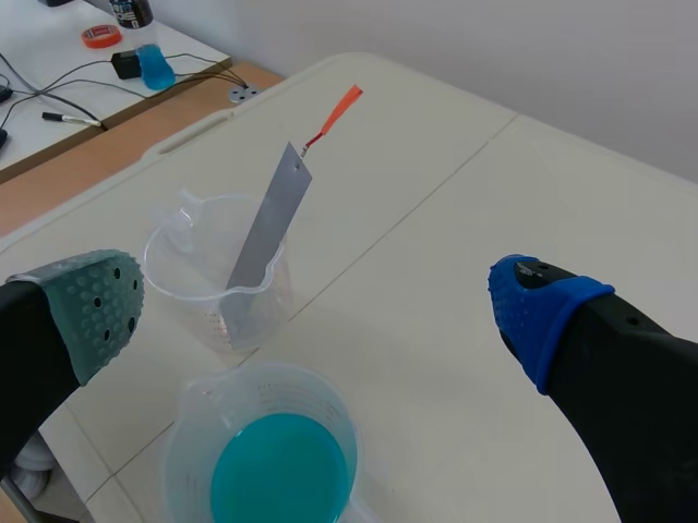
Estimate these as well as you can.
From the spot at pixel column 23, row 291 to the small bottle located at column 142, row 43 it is 1033 mm.
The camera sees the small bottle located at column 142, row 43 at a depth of 907 mm.
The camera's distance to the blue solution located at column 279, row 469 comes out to 256 mm.
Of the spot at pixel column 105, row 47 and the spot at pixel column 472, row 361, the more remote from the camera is the spot at pixel column 105, row 47.
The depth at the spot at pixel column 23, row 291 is 78 mm.
